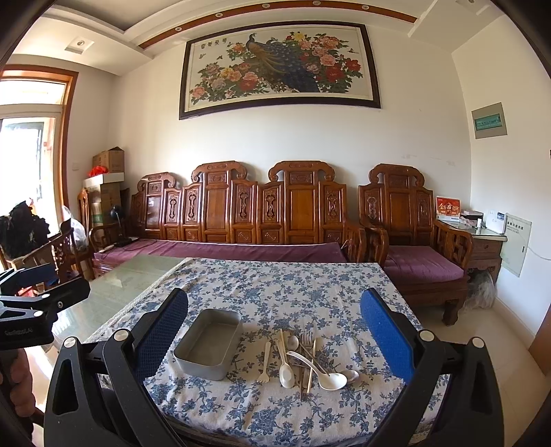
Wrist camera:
> Need to know the nearer one: the table near (116, 292) or the carved wooden sofa near (240, 220).
The table is closer.
> Quick one: depth of the armchair near (413, 240)?
Depth: 1.46 meters.
> Give the depth of point (95, 193) relative to the camera.
About 1.55 meters.
> Which one is closer up, point (366, 390) or the empty grey metal tray near (209, 344)?
Point (366, 390) is the nearer one.
> what is distance of point (164, 238) to the camera
Roughly 1.83 meters.
> What's the straight distance from the carved wooden sofa near (240, 220) over to the armchair near (413, 240)?
Looks like 1.44 meters.
> Need the farther of point (248, 298) and point (211, 239) from the camera.
Point (211, 239) is deeper.
> Which object lies further away from the lens, point (302, 298) or point (316, 131)?
Point (316, 131), it's more distant.
